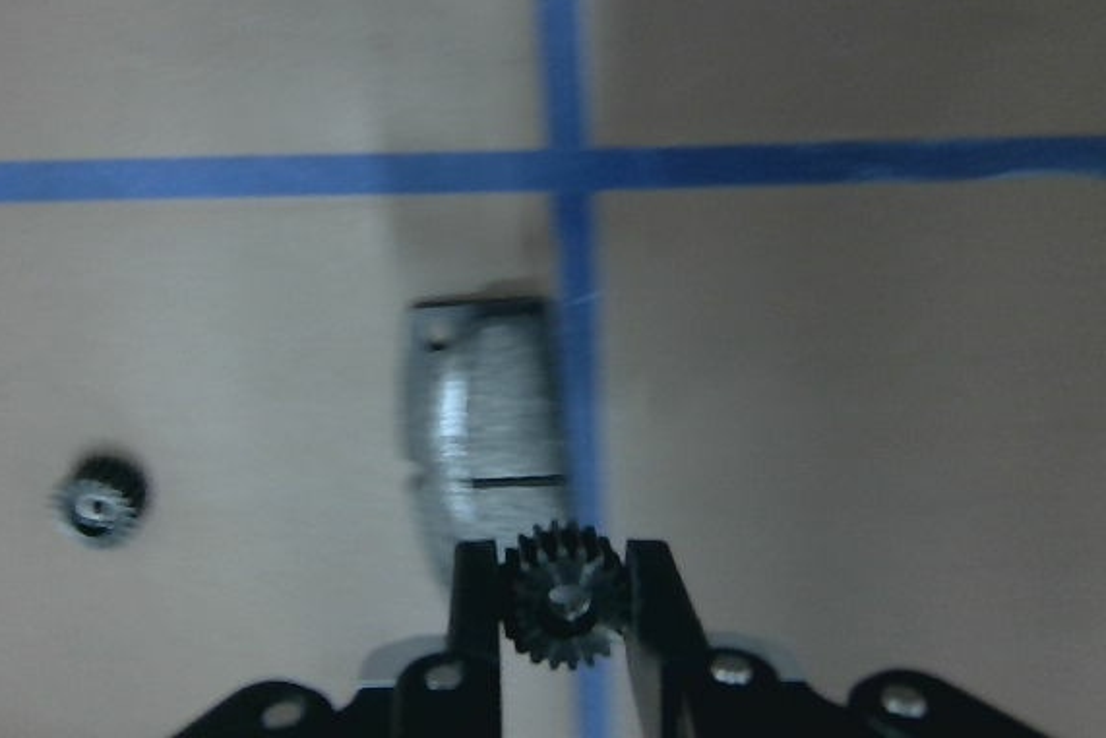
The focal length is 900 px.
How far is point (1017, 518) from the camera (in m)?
0.23
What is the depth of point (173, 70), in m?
0.21
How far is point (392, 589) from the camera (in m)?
0.25
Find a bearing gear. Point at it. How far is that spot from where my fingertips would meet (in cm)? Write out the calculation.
Where the fingertips would meet: pixel (561, 598), depth ≈ 16.0 cm
Bearing gear: pixel (566, 584), depth ≈ 14.3 cm
Forward = object depth − fingertip depth = 14.3 − 16.0 = -1.7 cm
Right of the fingertips ≈ 0.0 cm
Down from the fingertips ≈ -0.8 cm
Distance = √(forward² + right² + down²) = √((-1.7)² + 0.0² + (-0.8)²) = 1.9 cm
